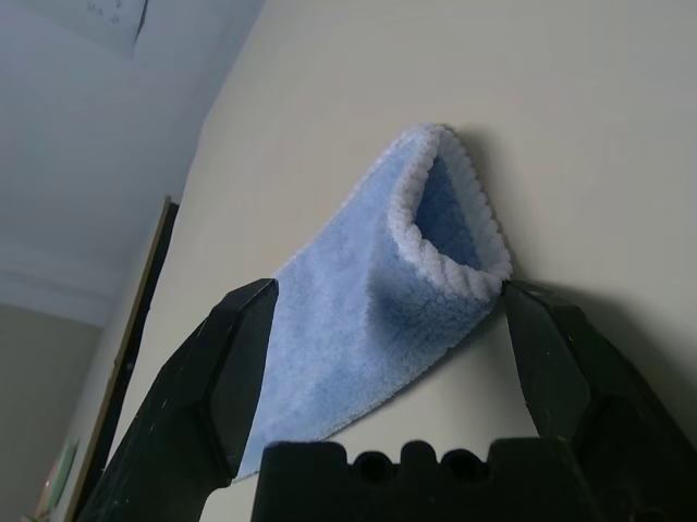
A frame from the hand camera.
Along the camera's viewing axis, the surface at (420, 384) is 6.1 in out.
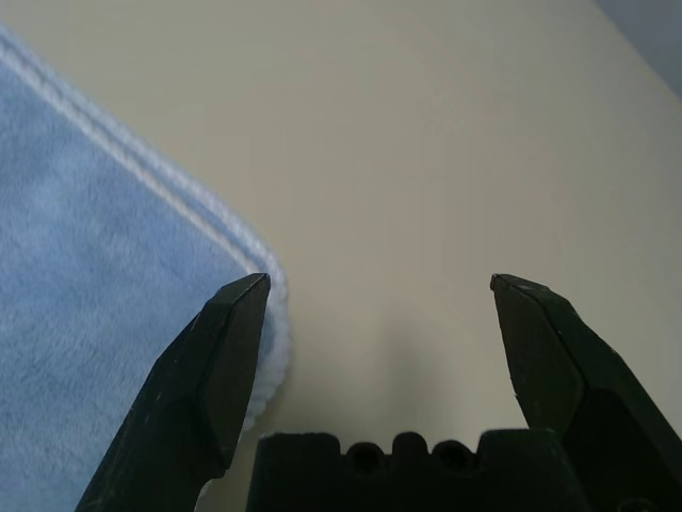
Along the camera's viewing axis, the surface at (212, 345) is 3.4 in out.
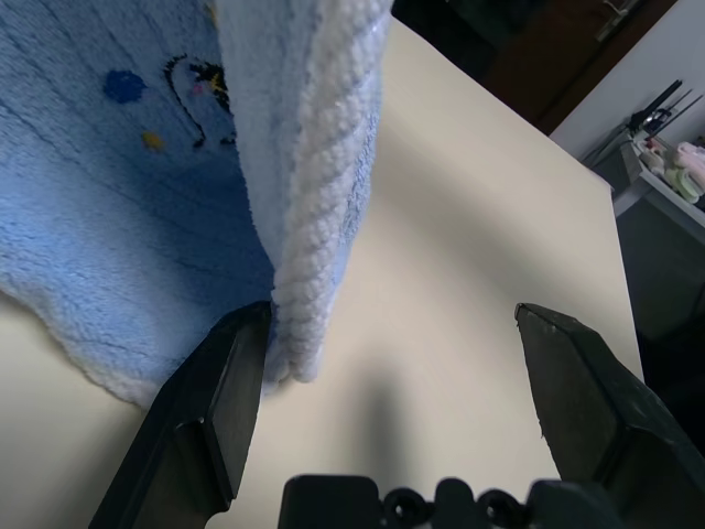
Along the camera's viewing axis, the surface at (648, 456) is 2.8 in out.
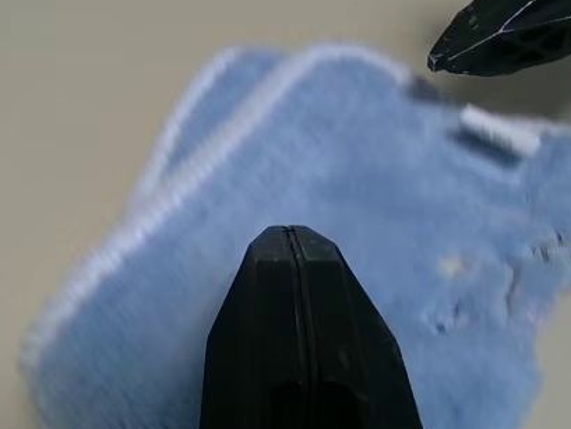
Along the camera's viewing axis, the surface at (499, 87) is 10.3 in out.
